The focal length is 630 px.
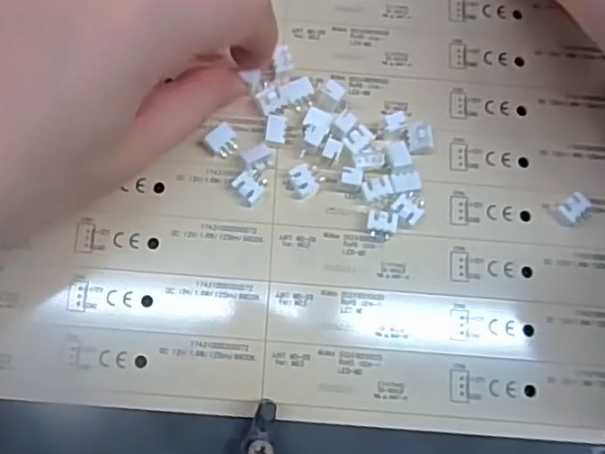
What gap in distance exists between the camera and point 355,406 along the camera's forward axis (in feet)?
0.702

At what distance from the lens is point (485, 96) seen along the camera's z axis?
0.244m

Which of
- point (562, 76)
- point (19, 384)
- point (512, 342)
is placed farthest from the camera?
point (562, 76)

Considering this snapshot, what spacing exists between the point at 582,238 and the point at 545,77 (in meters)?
0.062

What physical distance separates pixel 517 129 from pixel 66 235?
16.8 centimetres

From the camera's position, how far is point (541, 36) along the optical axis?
0.828 ft

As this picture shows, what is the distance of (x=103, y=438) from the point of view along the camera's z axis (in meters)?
0.201

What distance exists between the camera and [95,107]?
0.154 m

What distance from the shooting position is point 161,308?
0.694 ft

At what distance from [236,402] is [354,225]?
73mm

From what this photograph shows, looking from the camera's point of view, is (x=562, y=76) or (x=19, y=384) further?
(x=562, y=76)

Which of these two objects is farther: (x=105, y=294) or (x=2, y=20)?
(x=105, y=294)

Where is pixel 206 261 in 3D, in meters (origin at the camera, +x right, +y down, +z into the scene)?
(-0.034, 0.012, 0.217)

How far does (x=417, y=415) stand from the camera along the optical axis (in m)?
0.216

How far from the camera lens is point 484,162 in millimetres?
238

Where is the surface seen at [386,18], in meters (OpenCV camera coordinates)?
(0.031, -0.080, 0.246)

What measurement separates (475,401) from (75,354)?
0.442 feet

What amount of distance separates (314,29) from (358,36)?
17 mm

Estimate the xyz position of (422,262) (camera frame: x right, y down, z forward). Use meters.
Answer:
(0.041, 0.012, 0.227)

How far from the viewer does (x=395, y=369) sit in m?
0.218

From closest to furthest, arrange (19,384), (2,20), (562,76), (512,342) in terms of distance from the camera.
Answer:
1. (2,20)
2. (19,384)
3. (512,342)
4. (562,76)

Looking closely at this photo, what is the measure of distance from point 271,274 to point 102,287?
5.8cm
